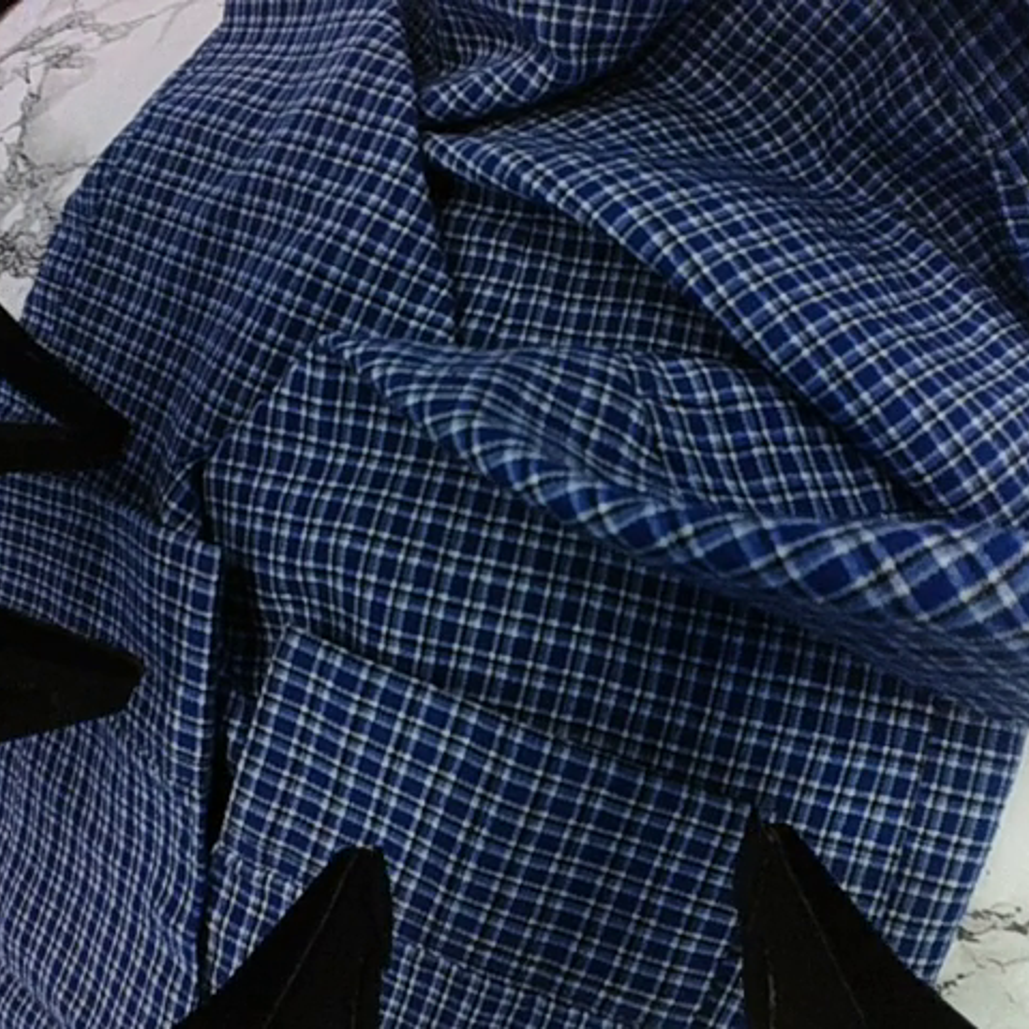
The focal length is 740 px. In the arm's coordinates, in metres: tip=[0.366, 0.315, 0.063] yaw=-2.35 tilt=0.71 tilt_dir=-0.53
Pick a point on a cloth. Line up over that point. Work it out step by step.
Cloth: at (672, 429)
Spot straight below the gripper: (586, 830)
Error right in the picture ~ 0.019 m
Error up in the picture ~ 0.072 m
Picture right, in the arm's axes = (cos(yaw), sin(yaw)) = (cos(-2.35), sin(-2.35)) = (-0.703, -0.711)
Picture up, in the arm's axes = (-sin(yaw), cos(yaw)) = (0.711, -0.703)
Move = error right * picture right + error up * picture up = 0.019 * (-0.703, -0.711) + 0.072 * (0.711, -0.703) = (0.038, -0.064) m
Target = tip + move = (0.366, 0.315) + (0.038, -0.064) = (0.404, 0.251) m
Length of the move = sqrt(0.038**2 + (-0.064)**2) = 0.074 m
Lined up to begin with (within 0.02 m)? 0.074 >= 0.02, so no
